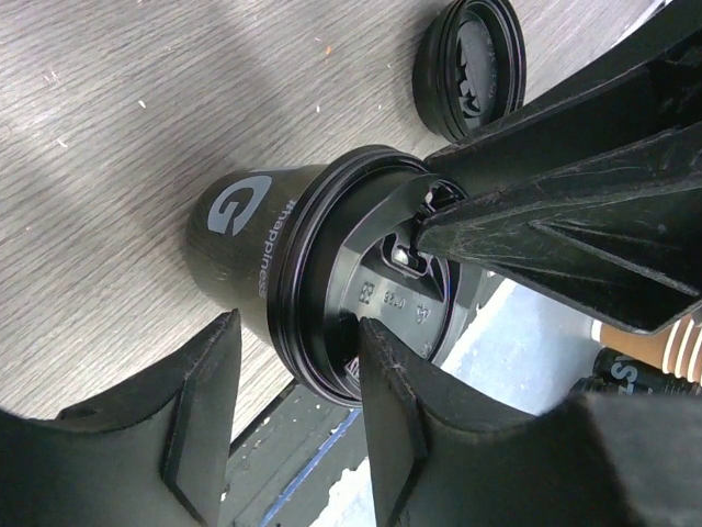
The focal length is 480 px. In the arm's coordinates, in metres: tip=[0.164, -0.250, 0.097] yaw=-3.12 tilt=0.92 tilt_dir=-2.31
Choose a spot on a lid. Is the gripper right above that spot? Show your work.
Lid: pixel (389, 286)
Going straight down, the gripper lands at: (296, 323)
Offset right in the image ≈ 0.028 m
Offset up in the image ≈ 0.009 m
Image right, in the arm's axes = (cos(yaw), sin(yaw)) = (cos(-3.12), sin(-3.12)) = (-1.000, -0.022)
Image up, in the arm's axes = (-sin(yaw), cos(yaw)) = (0.022, -1.000)
Move = offset right × image right + offset up × image up = 0.028 × (-1.000, -0.022) + 0.009 × (0.022, -1.000) = (-0.028, -0.010) m
Target = tip + move = (0.164, -0.250) + (-0.028, -0.010) = (0.136, -0.260) m
Distance to move = √((-0.028)² + (-0.010)²) = 0.030 m
Lined up (within 0.02 m)? 0.030 ≥ 0.02, so no
